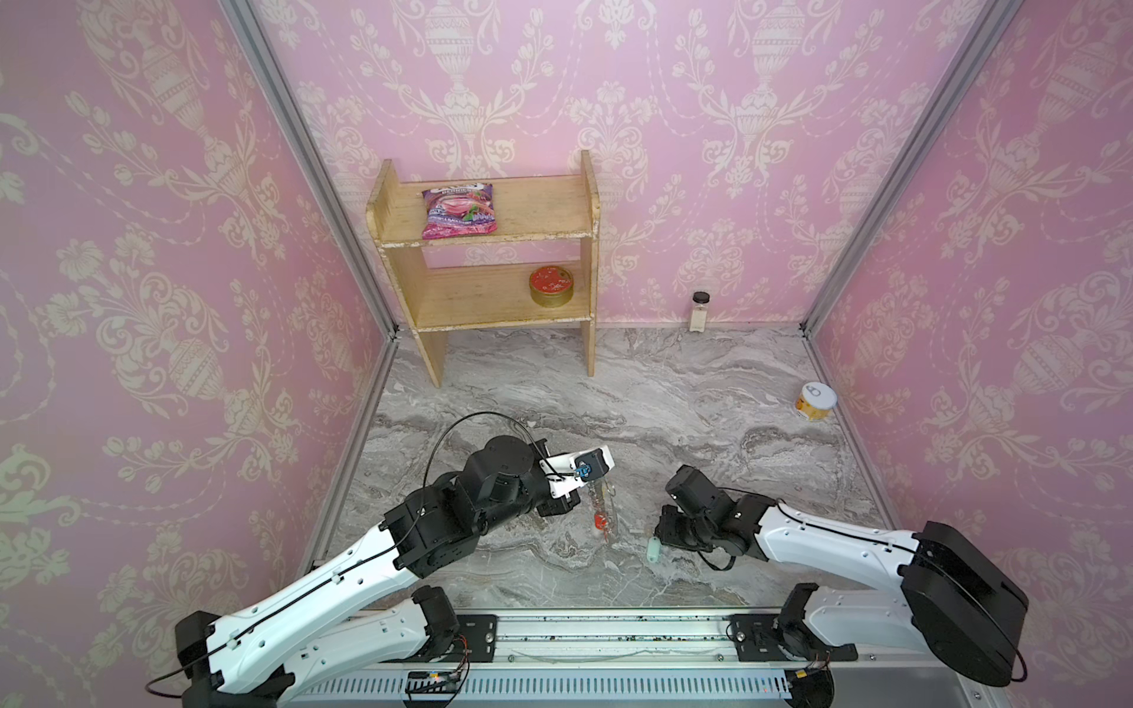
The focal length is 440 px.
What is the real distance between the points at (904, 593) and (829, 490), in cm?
53.2
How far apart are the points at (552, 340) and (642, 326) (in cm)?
26.0
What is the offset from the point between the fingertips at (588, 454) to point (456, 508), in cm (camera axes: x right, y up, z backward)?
-15.7, -3.3, 15.3
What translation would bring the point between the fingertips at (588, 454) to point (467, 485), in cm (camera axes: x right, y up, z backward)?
-13.7, 0.2, 18.3
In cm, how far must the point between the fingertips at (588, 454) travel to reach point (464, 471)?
23.0
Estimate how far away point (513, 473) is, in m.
0.468
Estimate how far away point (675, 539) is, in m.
0.760
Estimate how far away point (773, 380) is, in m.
1.114
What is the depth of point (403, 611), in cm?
62.4
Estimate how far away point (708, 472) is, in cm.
94.9
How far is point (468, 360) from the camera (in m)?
1.159
